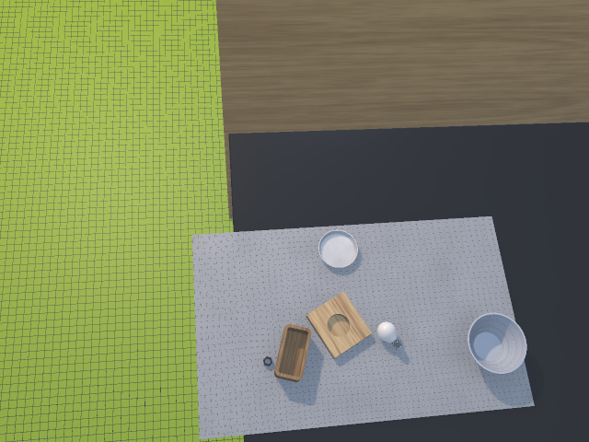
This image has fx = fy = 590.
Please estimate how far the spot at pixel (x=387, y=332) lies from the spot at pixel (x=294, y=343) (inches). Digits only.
5.7

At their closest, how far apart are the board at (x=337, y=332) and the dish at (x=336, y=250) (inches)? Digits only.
1.5

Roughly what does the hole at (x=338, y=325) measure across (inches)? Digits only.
1.4

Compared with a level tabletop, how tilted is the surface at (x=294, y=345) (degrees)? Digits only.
0

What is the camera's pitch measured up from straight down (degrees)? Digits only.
21

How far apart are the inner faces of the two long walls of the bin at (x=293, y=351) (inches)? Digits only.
1.3

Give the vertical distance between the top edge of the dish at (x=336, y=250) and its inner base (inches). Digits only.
0.3

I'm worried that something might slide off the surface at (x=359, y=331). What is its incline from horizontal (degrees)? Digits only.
0

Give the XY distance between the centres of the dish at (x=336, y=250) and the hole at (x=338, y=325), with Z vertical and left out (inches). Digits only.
5.0

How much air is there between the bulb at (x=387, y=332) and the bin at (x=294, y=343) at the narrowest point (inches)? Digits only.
4.2

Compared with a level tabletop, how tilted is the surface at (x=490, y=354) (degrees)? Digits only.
0

